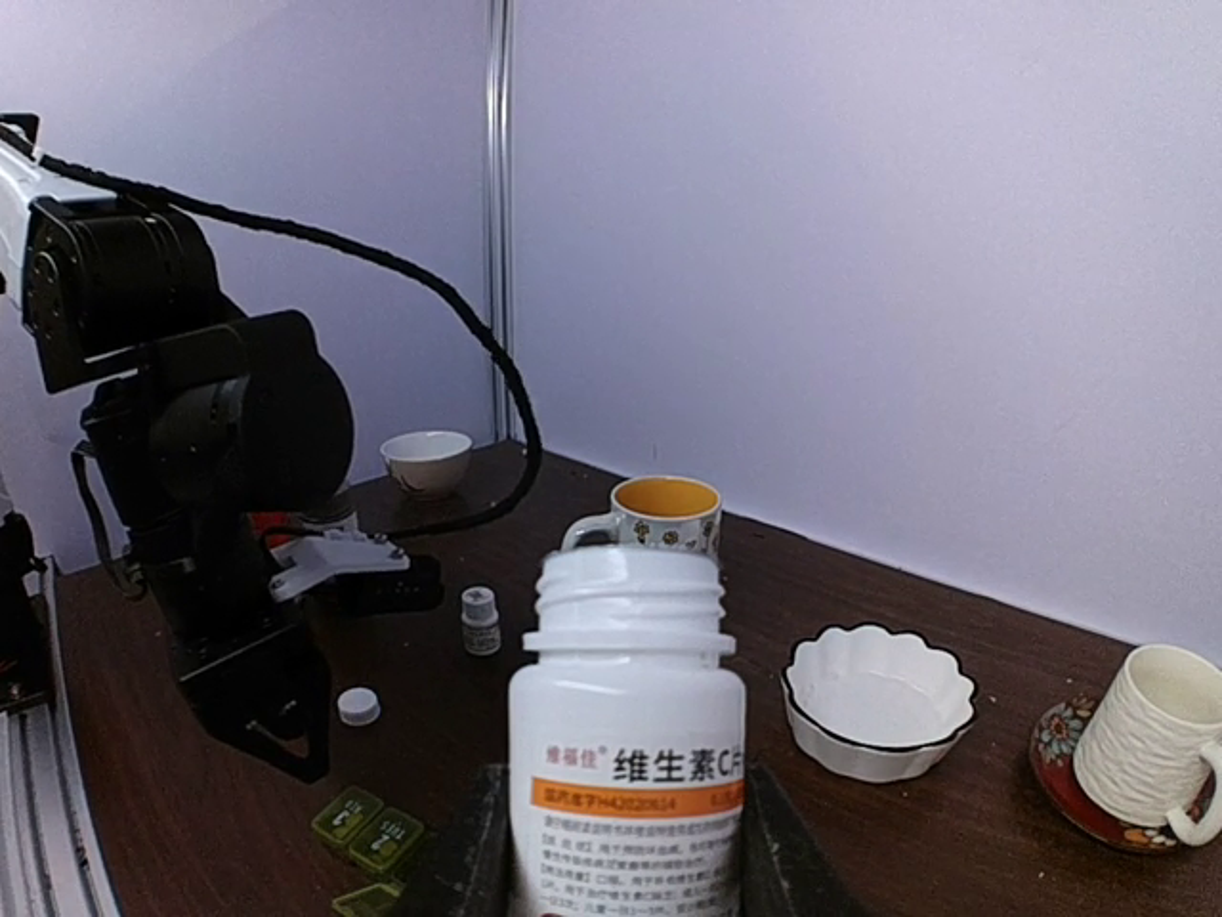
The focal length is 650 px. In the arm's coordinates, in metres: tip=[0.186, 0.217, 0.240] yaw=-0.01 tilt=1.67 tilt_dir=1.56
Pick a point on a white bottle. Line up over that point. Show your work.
White bottle: pixel (625, 765)
Where the gripper would land: (630, 801)
Gap right in the picture: about -0.001 m
Gap up in the picture: about -0.013 m (as if seen from straight overhead; perspective puts the point's pixel above the landing spot)
Picture right, in the arm's axes = (cos(yaw), sin(yaw)) = (cos(-0.01), sin(-0.01)) = (1.000, -0.010)
Picture up, in the arm's axes = (-sin(yaw), cos(yaw)) = (0.010, 1.000)
Move = gap right * picture right + gap up * picture up = -0.001 * (1.000, -0.010) + (-0.013) * (0.010, 1.000) = (-0.001, -0.013) m
Goal = tip + move = (0.186, 0.217) + (-0.001, -0.013) = (0.185, 0.204) m
Length of the move = sqrt((-0.001)^2 + (-0.013)^2) = 0.013 m
Lined up already (within 0.02 m)? 0.013 < 0.02, so yes
